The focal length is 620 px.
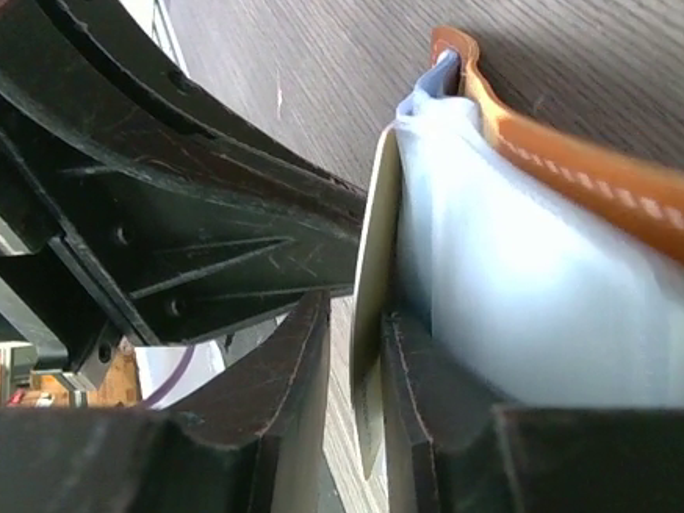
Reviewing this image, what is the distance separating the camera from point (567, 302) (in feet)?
0.31

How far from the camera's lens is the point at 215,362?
0.45 metres

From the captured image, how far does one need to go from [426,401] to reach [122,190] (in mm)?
103

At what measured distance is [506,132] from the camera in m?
0.11

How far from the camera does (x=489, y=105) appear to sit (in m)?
0.12

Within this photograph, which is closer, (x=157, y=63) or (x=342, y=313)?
(x=157, y=63)

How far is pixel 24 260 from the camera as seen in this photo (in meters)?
0.15

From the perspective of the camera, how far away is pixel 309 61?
0.871 ft

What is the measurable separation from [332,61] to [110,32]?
0.11 meters

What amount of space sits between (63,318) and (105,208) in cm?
3.2

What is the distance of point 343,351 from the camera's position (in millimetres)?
252

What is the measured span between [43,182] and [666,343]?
12.8 cm

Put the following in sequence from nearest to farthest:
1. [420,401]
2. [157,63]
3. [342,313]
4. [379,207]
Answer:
[420,401]
[379,207]
[157,63]
[342,313]

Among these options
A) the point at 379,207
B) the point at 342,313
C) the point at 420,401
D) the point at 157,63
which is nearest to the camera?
the point at 420,401

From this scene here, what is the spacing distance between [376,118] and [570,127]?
9.2 cm

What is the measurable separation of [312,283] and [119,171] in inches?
2.34

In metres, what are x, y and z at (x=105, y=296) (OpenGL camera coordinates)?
(-0.063, -0.010, -0.165)

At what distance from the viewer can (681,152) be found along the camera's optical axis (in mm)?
107

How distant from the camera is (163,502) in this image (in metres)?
0.04

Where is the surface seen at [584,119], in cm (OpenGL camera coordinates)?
(5.2, 2.9, -12.7)

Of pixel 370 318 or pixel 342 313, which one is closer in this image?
pixel 370 318

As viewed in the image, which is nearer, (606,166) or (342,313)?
(606,166)

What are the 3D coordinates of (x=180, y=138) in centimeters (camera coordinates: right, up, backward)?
(-3.9, 2.9, -14.9)
